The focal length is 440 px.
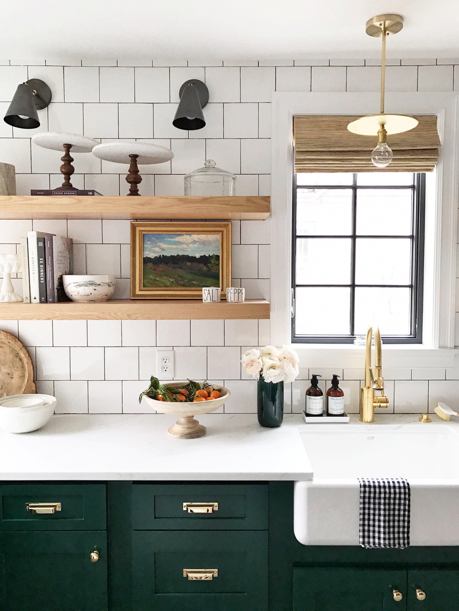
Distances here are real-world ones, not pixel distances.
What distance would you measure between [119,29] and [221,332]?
1262 millimetres

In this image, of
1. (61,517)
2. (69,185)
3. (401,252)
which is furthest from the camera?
(401,252)

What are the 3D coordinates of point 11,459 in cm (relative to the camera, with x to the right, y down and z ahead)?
(-74, 53, 150)

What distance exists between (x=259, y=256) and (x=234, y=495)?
100cm

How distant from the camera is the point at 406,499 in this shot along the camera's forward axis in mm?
1386

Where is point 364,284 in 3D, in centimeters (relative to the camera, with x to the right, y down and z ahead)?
(63, -10, 207)

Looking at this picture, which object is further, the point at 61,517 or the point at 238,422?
the point at 238,422

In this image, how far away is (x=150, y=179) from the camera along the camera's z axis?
1934 mm

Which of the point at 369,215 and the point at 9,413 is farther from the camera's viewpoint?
the point at 369,215

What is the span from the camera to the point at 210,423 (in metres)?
1.90

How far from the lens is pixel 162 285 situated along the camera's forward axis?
194 cm

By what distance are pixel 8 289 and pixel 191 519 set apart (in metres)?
1.16

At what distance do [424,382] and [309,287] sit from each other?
0.67 m

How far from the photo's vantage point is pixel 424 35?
1.71m

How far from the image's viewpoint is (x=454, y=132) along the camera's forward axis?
1.91m

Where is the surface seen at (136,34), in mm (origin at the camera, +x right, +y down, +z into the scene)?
(-356, -1039, 1684)

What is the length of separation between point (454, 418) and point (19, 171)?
7.19 feet

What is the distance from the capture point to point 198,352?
200 cm

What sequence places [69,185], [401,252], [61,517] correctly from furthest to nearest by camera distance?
[401,252] > [69,185] > [61,517]

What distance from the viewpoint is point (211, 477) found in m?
1.42

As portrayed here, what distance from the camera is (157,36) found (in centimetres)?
170

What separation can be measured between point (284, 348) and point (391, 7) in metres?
1.27
